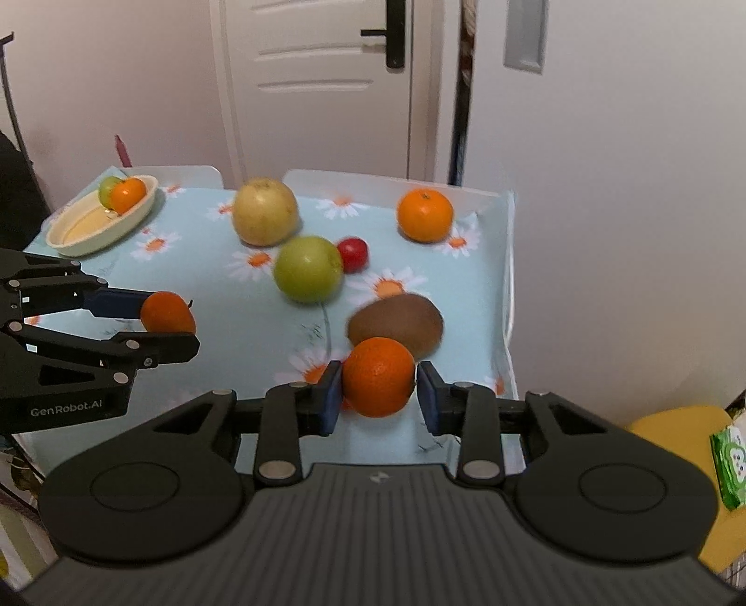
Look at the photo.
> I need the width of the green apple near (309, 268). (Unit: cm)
Probably around 5.6 centimeters.
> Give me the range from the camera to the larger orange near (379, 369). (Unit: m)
0.129 meters.
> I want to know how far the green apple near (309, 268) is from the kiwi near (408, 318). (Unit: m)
Roughly 0.086 meters in a straight line.
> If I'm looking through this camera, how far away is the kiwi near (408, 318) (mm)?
Somewhere near 228 millimeters.
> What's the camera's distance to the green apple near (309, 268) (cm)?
It's 26.0 centimeters away.
